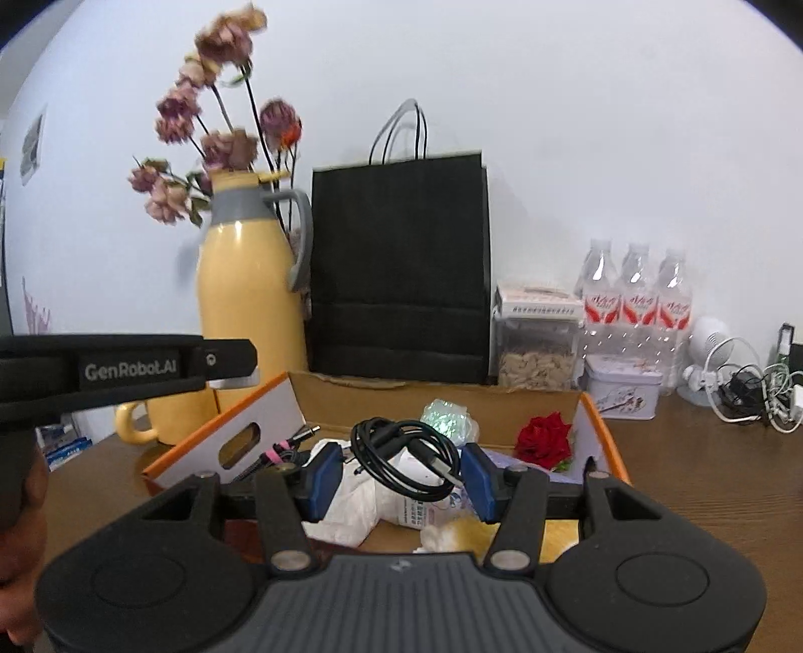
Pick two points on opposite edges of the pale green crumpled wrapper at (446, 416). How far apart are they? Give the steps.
Real size ≈ 5.6 cm
Edges: (429, 404), (477, 438)
Size in the image = √((477 − 429)² + (438 − 404)²) = 59 px
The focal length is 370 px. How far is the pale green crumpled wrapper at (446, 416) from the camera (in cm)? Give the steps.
Depth = focal length × real size ÷ size in the image = 370 × 5.6 ÷ 59 = 35.1 cm
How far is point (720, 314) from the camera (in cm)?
44.7
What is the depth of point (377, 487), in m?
0.27
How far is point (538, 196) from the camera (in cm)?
49.7
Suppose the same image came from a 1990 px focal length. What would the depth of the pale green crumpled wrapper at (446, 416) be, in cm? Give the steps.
Depth = focal length × real size ÷ size in the image = 1990 × 5.6 ÷ 59 = 188.9 cm
